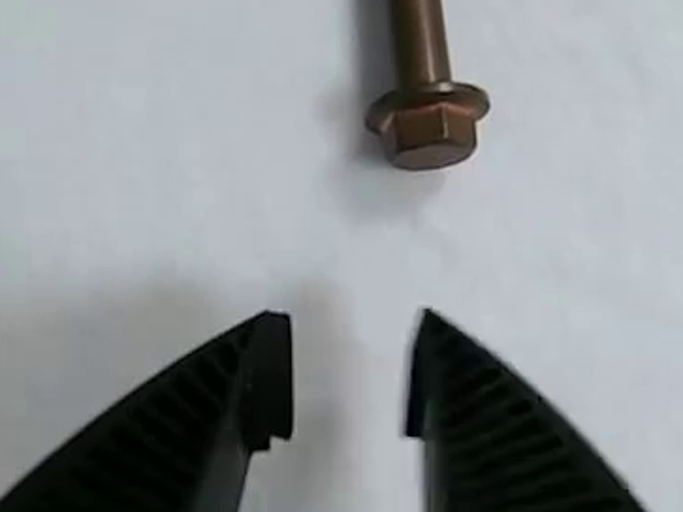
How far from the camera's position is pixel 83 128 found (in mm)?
146

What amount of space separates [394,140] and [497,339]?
3.6 cm

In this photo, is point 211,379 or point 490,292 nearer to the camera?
point 211,379

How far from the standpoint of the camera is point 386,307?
0.139 m

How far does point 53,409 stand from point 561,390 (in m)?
0.082

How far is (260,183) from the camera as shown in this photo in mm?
143

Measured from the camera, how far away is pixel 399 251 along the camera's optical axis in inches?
5.53

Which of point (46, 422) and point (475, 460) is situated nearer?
point (475, 460)

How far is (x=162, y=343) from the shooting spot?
0.140 metres

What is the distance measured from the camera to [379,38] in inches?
5.72

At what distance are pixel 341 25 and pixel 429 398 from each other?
2.69 inches

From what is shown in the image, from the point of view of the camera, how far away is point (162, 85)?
0.146 meters

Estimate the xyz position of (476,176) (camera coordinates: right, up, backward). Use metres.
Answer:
(0.023, 0.013, -0.141)

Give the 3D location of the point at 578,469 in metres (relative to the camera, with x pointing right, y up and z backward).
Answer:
(0.027, -0.024, -0.098)

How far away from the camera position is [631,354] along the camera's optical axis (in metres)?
0.136

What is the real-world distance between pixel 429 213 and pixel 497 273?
1.5cm

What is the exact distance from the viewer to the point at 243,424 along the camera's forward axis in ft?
0.379

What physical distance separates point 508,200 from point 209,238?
0.165ft

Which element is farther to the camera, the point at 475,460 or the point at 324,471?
the point at 324,471

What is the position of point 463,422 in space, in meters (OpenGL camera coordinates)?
(0.015, -0.021, -0.106)

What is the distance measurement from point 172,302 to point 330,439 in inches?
1.35
